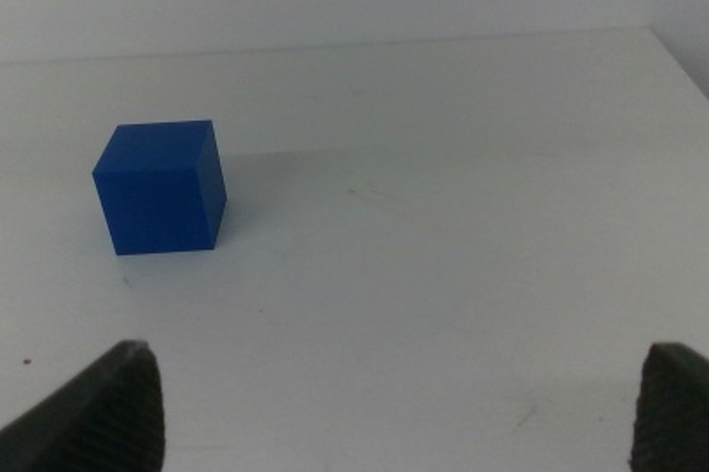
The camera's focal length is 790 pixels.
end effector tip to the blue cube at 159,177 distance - 29 cm
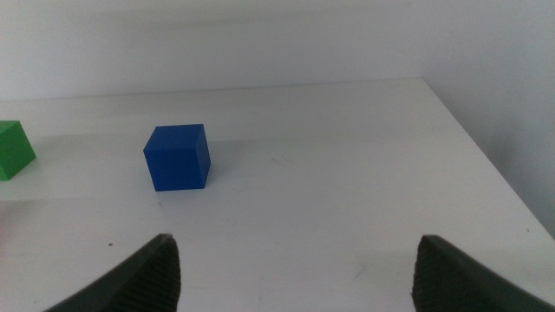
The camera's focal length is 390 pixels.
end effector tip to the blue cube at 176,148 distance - 29 cm
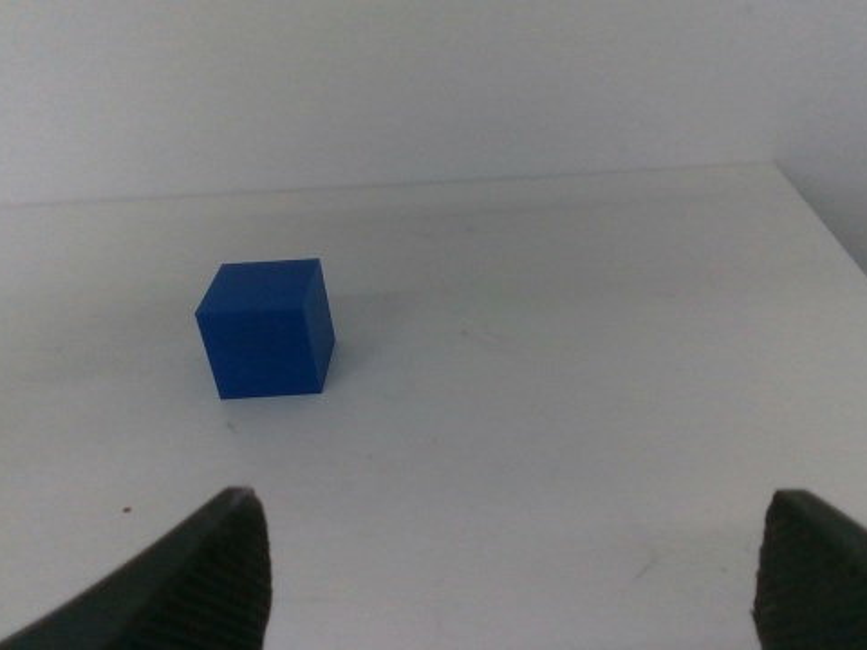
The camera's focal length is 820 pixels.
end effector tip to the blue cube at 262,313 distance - 29 cm
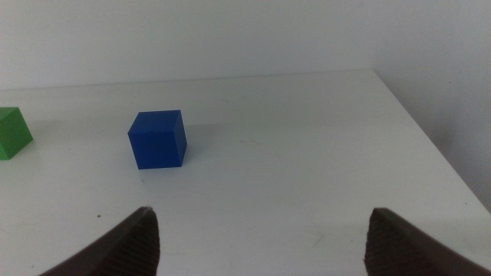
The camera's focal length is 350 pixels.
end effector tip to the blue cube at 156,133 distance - 29 cm
